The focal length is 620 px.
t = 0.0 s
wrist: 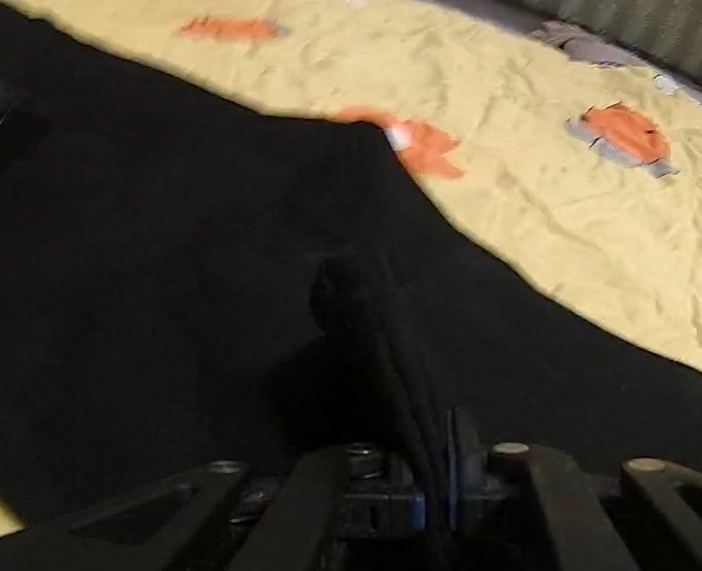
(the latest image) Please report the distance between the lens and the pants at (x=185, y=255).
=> 20.2 centimeters
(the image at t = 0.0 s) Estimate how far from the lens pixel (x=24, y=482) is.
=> 12.9 centimeters
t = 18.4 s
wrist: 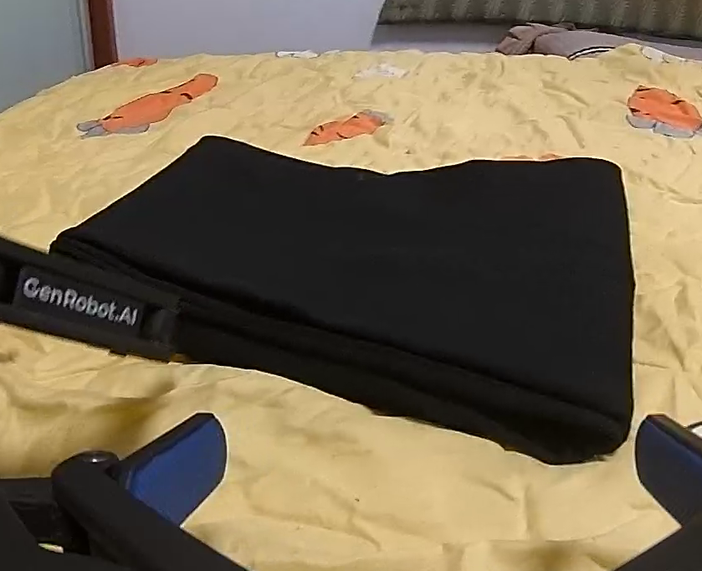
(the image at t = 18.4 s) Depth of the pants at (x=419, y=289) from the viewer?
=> 29.2 centimeters
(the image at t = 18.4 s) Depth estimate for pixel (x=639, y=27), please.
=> 132.2 centimeters
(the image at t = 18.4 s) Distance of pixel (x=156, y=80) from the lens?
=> 81.7 centimeters
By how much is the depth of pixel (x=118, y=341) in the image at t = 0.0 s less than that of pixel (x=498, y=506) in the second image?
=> 3.0 centimeters
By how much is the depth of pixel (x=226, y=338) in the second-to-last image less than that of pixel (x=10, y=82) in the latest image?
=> 103.7 centimeters
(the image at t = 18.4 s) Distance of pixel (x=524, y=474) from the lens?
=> 20.9 centimeters
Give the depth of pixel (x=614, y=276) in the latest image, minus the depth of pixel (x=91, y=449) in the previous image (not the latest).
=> 15.3 centimeters
